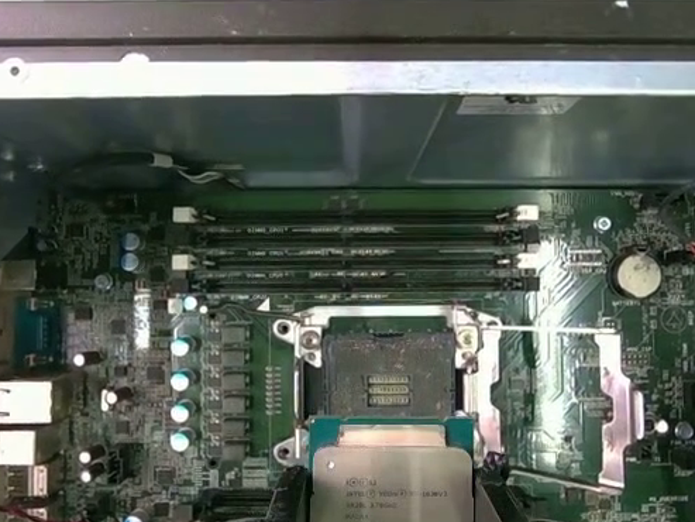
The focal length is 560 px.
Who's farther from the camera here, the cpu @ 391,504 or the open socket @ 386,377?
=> open socket
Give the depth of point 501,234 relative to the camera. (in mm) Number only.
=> 250
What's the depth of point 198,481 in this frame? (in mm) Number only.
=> 251
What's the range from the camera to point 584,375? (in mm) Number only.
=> 252
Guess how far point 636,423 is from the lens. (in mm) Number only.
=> 197
